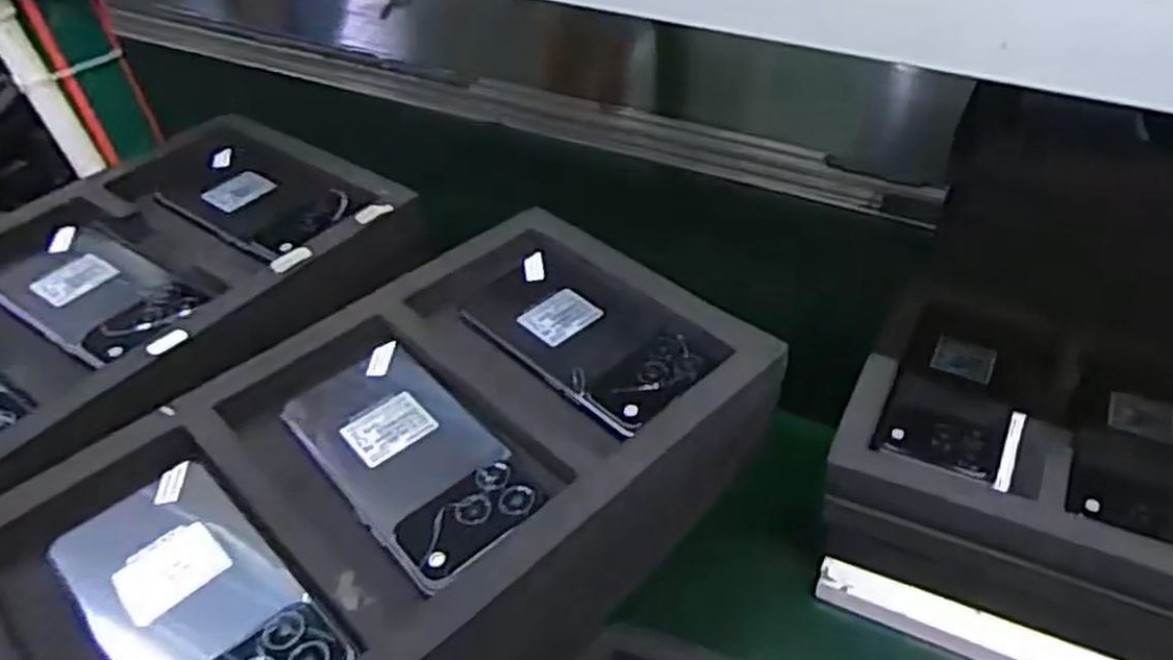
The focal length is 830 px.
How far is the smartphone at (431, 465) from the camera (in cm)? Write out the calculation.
Opposite edges: (334, 374), (490, 547)
True size parallel to the image plane ~ 11.9 cm
Apparent size = sqrt((490 - 334)**2 + (547 - 374)**2) = 233 px
Depth = focal length * true size / apparent size = 830 * 11.9 / 233 = 42.4 cm
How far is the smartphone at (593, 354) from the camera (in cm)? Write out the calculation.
Opposite edges: (507, 271), (675, 398)
True size parallel to the image plane ~ 12.2 cm
Apparent size = sqrt((675 - 507)**2 + (398 - 271)**2) = 211 px
Depth = focal length * true size / apparent size = 830 * 12.2 / 211 = 48.0 cm
